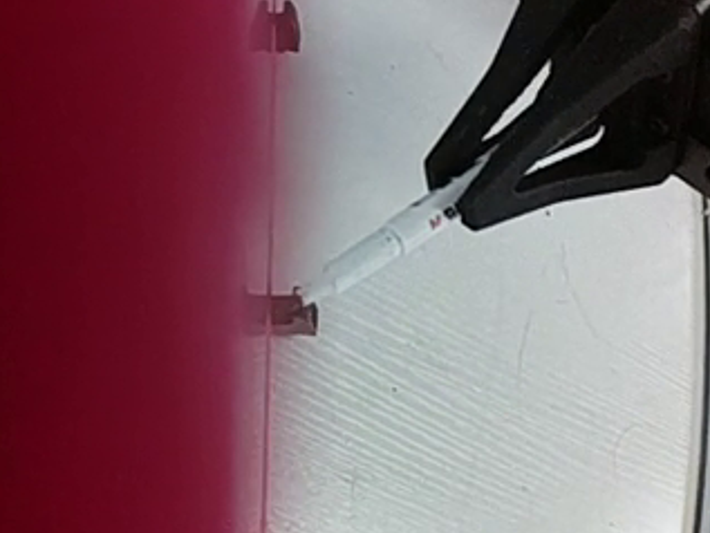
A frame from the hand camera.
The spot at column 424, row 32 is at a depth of 0.466 meters.
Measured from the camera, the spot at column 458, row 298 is 0.398 meters away.
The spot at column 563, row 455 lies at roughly 0.399 meters from the camera.
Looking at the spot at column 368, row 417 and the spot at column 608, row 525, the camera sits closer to the spot at column 368, row 417.
